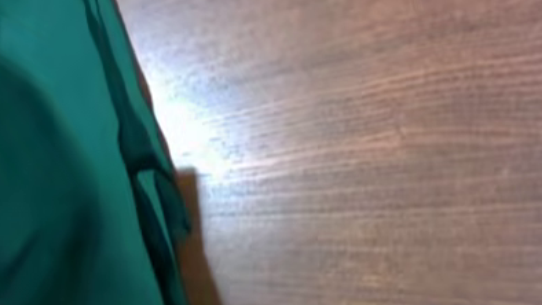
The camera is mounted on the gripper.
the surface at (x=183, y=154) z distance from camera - 26.0 centimeters.
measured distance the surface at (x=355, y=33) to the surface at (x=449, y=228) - 9.8 centimeters.
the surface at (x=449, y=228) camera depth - 20.4 centimeters.
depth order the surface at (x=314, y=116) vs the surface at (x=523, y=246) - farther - The surface at (x=314, y=116).
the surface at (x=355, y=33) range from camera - 21.6 centimeters.
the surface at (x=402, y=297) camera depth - 21.3 centimeters.
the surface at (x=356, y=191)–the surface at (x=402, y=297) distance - 5.3 centimeters.
